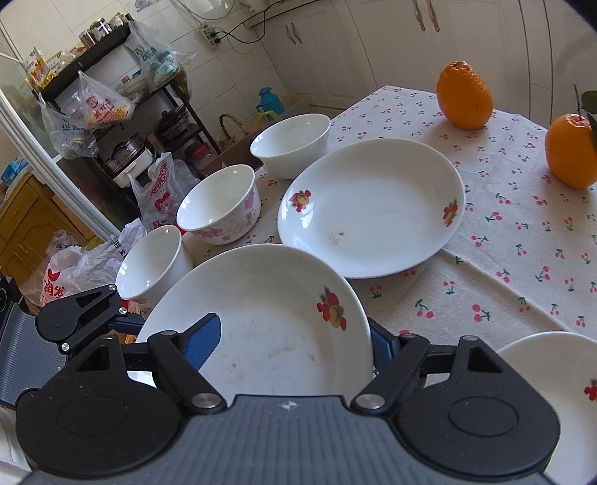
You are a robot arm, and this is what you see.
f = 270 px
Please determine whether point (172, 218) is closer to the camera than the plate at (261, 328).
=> no
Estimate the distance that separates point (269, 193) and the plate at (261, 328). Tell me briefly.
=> From point (269, 193) to the plate at (261, 328) it is 23.9 centimetres.
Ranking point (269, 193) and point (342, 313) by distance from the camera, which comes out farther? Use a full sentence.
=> Of point (269, 193) and point (342, 313), the more remote from the camera is point (269, 193).
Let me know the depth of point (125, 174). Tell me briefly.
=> Along the camera's viewing axis, point (125, 174) is 115.8 centimetres out.
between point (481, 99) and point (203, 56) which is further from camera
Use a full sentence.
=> In terms of distance to the camera, between point (481, 99) and point (203, 56) the larger belongs to point (203, 56).
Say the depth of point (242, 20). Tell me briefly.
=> Measured from the camera, point (242, 20) is 130.1 centimetres away.
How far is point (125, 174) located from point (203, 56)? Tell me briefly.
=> As the crow flies, point (125, 174) to point (203, 56) is 90.9 centimetres.
